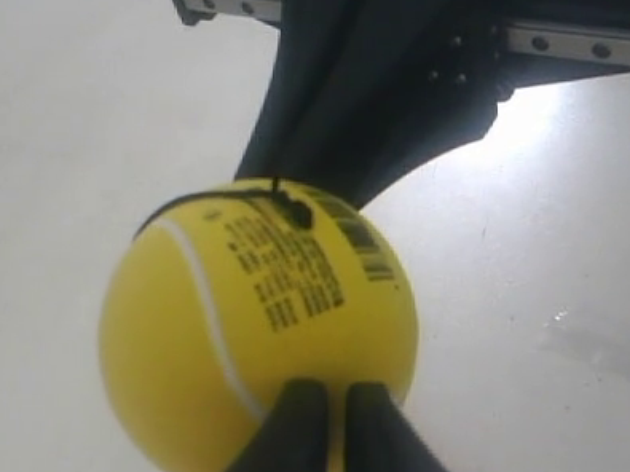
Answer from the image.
true distance the spot at x=394, y=227 to the ball seen at x=241, y=342: 26 cm.
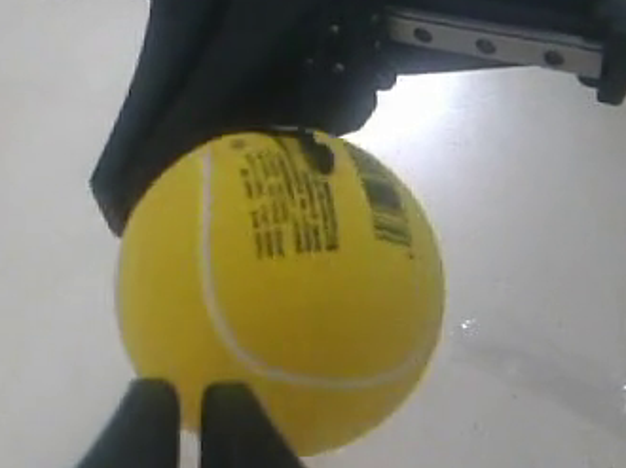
true distance the spot at x=547, y=52 to the spot at x=583, y=10: 1 cm.
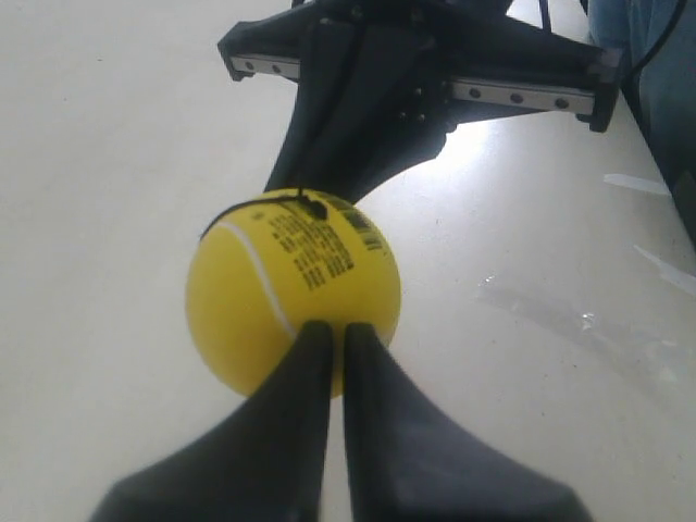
true distance the spot at x=653, y=440 to the ball seen at x=291, y=306: 24 cm.
